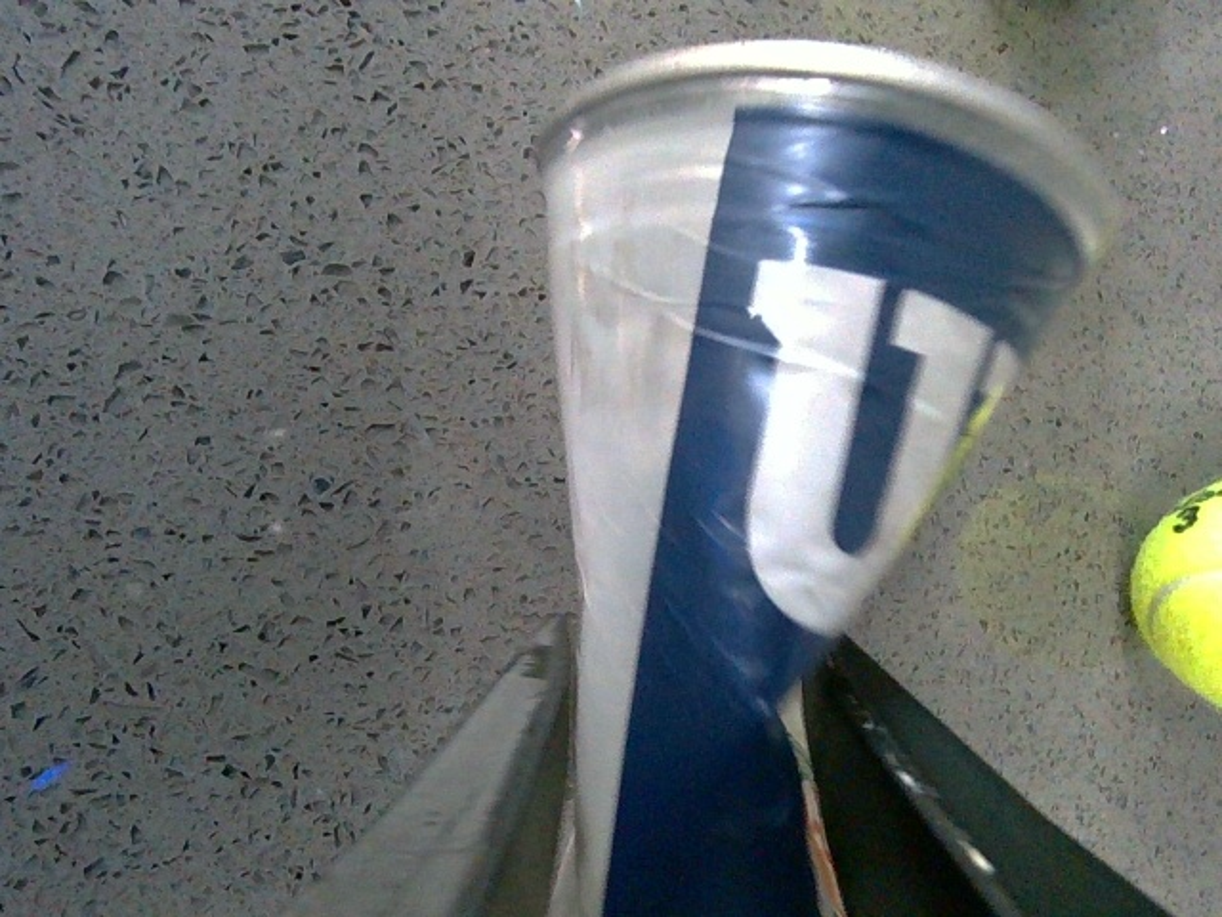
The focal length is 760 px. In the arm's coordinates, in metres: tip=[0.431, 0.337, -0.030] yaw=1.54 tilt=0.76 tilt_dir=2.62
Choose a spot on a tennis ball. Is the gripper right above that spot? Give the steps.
Tennis ball: at (1177, 568)
Spot straight below the gripper: (671, 638)
Error right in the picture ≈ 0.171 m
Error up in the picture ≈ 0.010 m
Picture right, in the arm's axes = (cos(yaw), sin(yaw)) = (cos(1.54), sin(1.54)) = (0.031, 1.000)
Picture up, in the arm's axes = (-sin(yaw), cos(yaw)) = (-1.000, 0.031)
Move = error right × picture right + error up × picture up = 0.171 × (0.031, 1.000) + 0.010 × (-1.000, 0.031) = (-0.005, 0.171) m
New position = tip + move = (0.431, 0.337) + (-0.005, 0.171) = (0.426, 0.508) m
Length of the move = √((-0.005)² + 0.171²) = 0.171 m
Lined up (within 0.02 m)? 0.171 ≥ 0.02, so no
